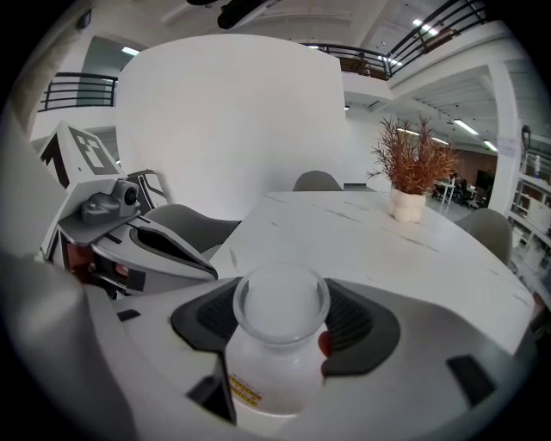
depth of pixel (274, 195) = 57.0 centimetres
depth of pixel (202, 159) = 138.9 centimetres
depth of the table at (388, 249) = 20.0 centimetres
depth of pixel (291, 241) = 25.5 centimetres
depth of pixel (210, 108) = 110.8 centimetres
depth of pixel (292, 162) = 131.2 centimetres
